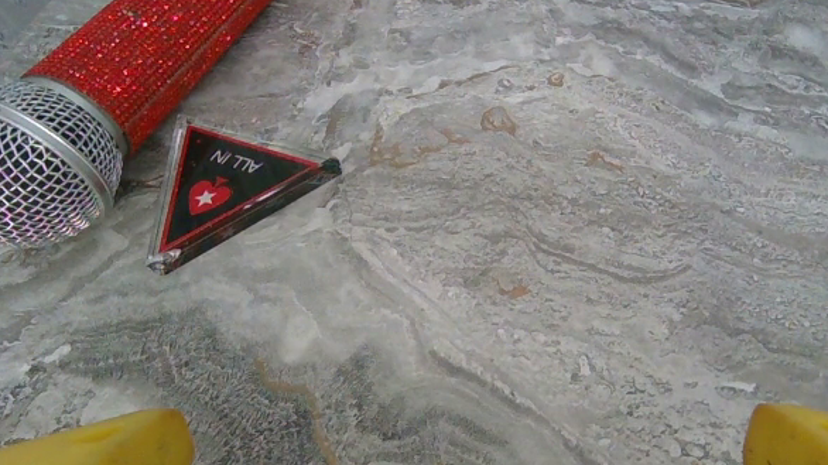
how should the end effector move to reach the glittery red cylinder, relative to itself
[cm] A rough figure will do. I'd say 11 centimeters left, 4 centimeters up and 14 centimeters forward.
